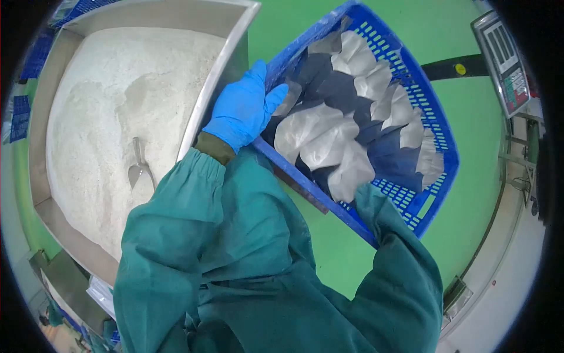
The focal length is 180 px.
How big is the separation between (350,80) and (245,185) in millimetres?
320

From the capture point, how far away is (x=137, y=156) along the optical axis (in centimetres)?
38.9

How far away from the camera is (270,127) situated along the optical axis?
35.2cm

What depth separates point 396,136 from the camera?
1.318 ft

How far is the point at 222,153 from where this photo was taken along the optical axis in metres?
0.215

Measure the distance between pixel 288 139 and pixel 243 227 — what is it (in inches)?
11.92

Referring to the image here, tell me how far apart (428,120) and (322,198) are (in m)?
0.449

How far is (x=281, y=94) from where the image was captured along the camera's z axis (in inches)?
9.46

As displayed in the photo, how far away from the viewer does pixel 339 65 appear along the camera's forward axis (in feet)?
1.470

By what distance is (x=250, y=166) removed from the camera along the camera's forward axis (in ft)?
0.921

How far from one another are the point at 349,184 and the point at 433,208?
0.314m

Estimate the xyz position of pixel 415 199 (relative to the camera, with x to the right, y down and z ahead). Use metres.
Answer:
(0.472, 0.064, 0.473)

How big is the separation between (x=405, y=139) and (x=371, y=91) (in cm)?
21.0

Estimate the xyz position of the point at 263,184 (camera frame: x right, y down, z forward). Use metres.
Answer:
(-0.019, 0.007, 0.298)

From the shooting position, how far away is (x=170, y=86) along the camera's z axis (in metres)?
0.315

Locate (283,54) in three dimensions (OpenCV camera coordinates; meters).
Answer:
(0.015, -0.204, 0.242)

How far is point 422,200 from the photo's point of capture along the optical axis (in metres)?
0.452
